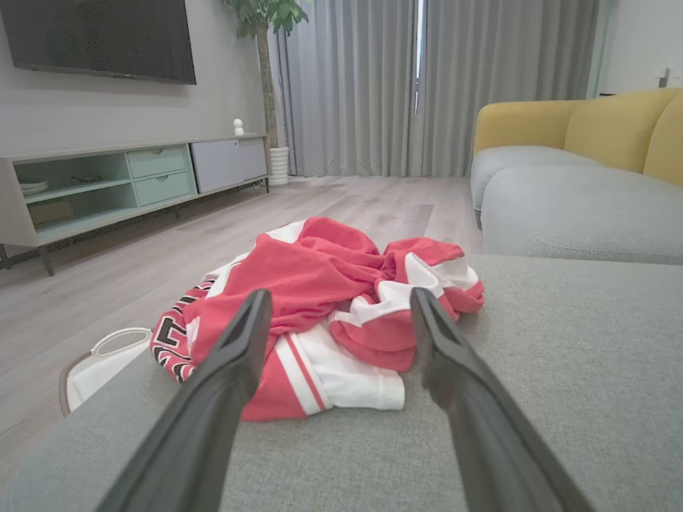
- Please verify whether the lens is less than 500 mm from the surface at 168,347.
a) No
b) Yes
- b
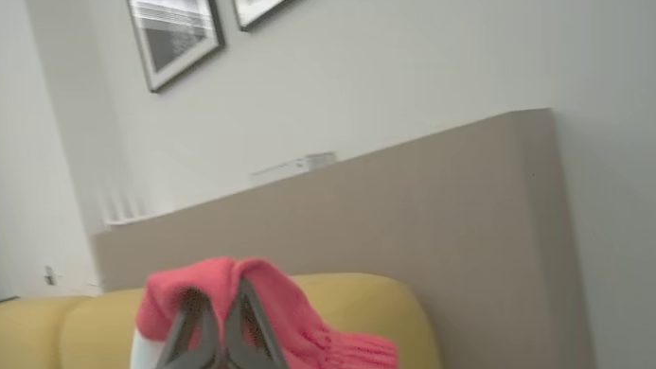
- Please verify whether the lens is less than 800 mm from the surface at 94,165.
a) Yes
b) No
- b
